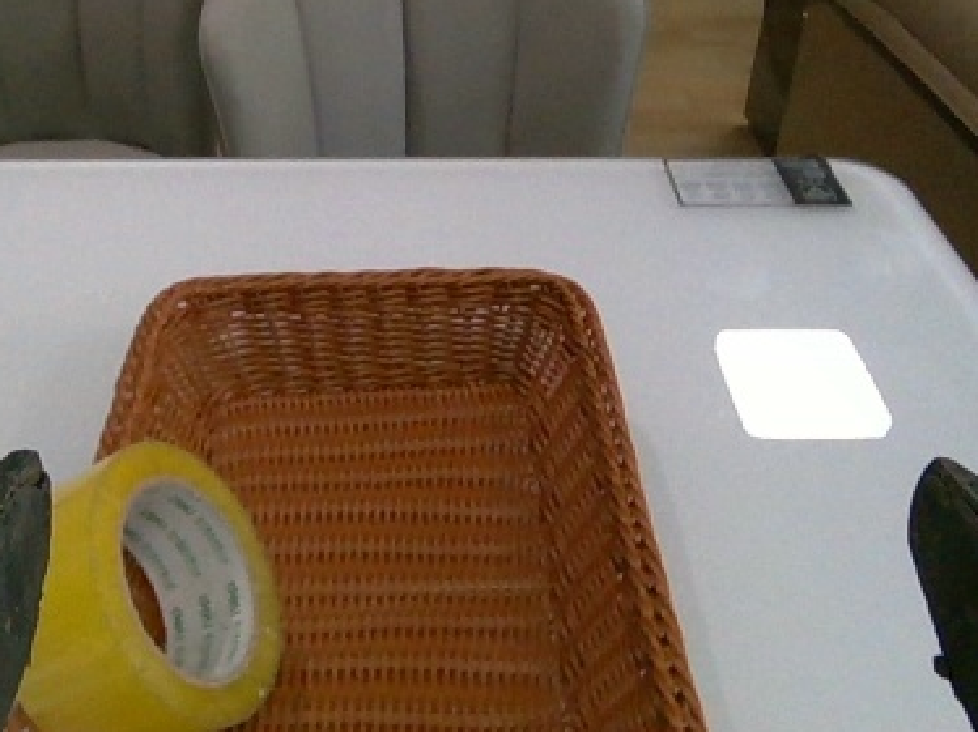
Approach-axis distance from fingertips to the basket at (485, 699), please. Reply in plain English. Depth-wise, along the approach, the basket at (485, 699) lies in front of the fingers by 20.3 centimetres.
Relative to the claw's center line in the wrist camera, how far up or down is the basket at (485, 699)? Reply in plain English. The TCP, moving up or down in the tool frame to center on the basket at (485, 699), needs to go 30.5 centimetres down.
Is the gap between the fingertips and the tape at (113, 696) smaller than 20 centimetres? (Y/N) N
